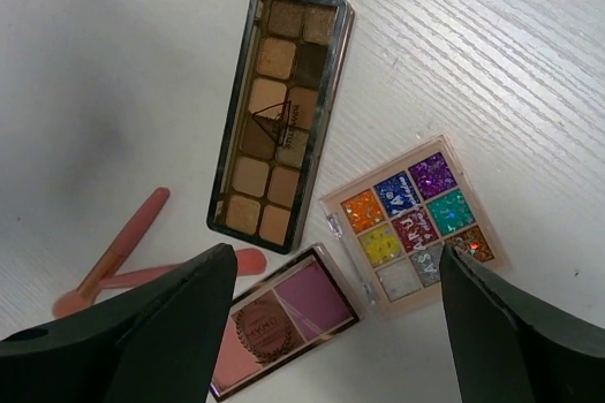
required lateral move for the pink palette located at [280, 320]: Left
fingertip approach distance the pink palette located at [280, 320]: 0.024 m
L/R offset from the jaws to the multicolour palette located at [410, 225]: 0.032 m to the right
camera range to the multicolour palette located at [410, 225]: 0.216 m
